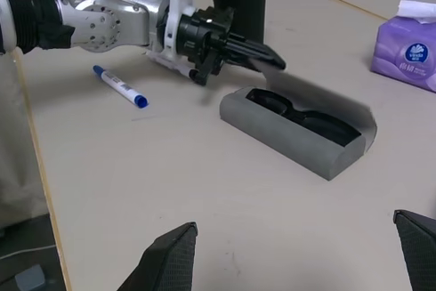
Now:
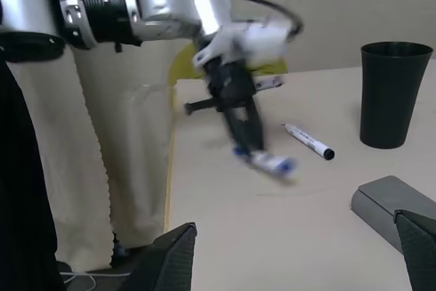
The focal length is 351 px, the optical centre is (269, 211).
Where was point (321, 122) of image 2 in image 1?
hidden
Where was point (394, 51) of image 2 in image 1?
out of view
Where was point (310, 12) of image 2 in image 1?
out of view
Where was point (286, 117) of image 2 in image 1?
hidden
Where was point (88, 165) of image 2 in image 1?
out of view
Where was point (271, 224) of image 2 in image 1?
[149, 144]
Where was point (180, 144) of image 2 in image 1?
[33, 85]
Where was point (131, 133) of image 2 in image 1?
out of view
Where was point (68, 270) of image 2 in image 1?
out of view
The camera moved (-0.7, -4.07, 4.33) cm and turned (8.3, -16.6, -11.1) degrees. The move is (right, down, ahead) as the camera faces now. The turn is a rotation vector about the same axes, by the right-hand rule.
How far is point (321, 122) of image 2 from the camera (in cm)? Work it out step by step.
In image 1: hidden, so can't triangulate
Depth by eye ≈ 53.9 cm
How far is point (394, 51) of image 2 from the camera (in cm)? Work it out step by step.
In image 1: out of view, so can't triangulate
Depth by eye ≈ 43.6 cm
